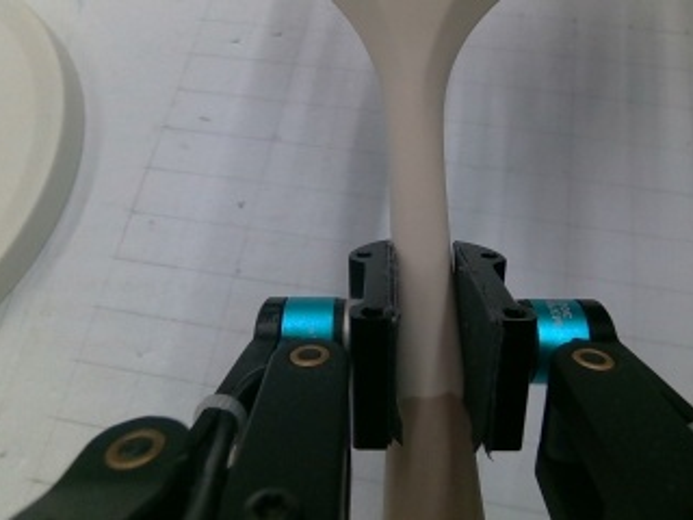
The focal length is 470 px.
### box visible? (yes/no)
No

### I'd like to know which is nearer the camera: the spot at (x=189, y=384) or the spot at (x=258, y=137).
The spot at (x=189, y=384)

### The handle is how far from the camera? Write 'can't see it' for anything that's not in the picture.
3.6 inches

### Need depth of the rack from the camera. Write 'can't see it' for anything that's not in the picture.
can't see it

